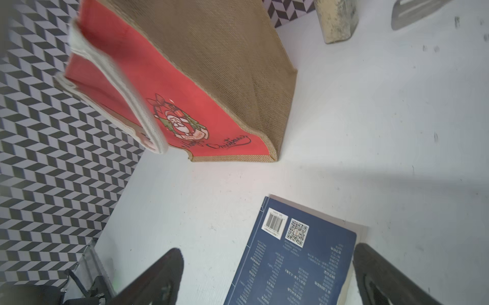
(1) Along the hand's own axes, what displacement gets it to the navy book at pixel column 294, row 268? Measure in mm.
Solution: 47 to the right / 106 down / 59 forward
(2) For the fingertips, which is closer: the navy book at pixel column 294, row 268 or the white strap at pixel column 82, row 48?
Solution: navy book
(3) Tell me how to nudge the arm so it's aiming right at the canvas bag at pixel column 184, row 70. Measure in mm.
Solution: 61 to the left / 84 up
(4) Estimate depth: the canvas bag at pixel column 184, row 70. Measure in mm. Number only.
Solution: 151
